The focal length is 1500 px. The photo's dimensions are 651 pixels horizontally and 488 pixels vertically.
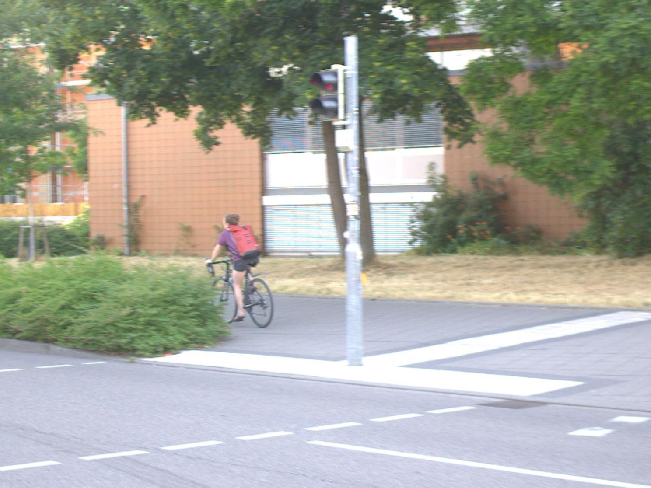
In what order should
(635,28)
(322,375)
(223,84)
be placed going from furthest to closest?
(223,84)
(635,28)
(322,375)

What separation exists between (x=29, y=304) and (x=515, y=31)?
7.83 meters

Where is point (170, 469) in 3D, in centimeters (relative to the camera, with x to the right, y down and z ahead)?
(-100, 144, 964)

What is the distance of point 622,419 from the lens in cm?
1208

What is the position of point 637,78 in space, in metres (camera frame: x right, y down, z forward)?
(4.45, -2.34, 21.45)

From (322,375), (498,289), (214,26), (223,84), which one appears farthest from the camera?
(223,84)

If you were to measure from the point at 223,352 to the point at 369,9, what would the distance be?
768cm

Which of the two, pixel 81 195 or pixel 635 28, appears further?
pixel 81 195

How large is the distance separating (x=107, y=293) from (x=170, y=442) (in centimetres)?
801

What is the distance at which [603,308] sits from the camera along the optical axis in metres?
20.6

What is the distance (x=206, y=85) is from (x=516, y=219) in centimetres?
1149

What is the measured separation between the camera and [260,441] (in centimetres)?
1098

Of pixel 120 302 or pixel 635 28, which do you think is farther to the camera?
pixel 635 28

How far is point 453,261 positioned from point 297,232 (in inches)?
480

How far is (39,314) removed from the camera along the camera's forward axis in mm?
19162

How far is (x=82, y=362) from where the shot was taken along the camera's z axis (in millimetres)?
17601

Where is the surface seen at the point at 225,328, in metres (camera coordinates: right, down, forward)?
(-1.26, 1.06, 18.88)

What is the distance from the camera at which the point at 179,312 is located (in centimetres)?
1849

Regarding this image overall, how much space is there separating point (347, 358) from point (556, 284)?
25.6 ft

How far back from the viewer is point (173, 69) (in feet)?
92.0

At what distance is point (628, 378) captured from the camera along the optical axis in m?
14.4

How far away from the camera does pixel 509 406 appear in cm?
1309

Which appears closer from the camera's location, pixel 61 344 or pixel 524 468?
pixel 524 468
